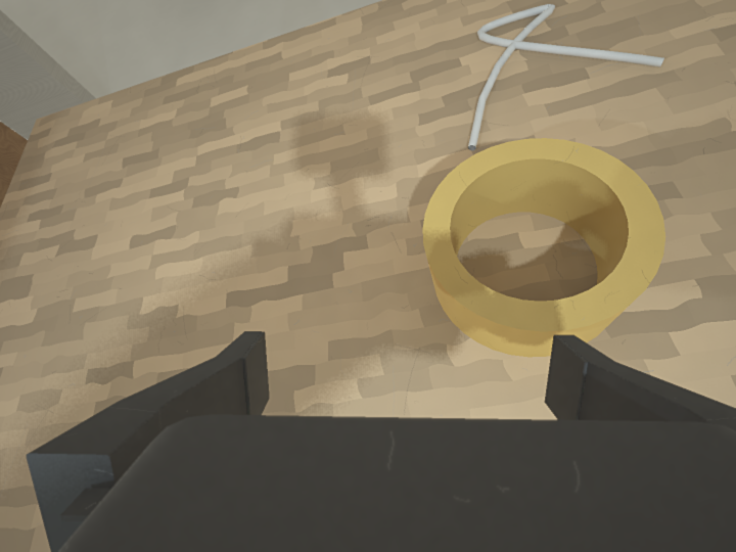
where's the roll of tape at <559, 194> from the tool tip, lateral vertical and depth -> Right by 90 millimetres; up by 48 millimetres; forward by 107 millimetres
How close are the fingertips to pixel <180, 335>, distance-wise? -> 201 millimetres
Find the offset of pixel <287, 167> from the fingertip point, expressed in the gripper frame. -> Left by 80 millimetres; up by 65 millimetres; forward by 204 millimetres
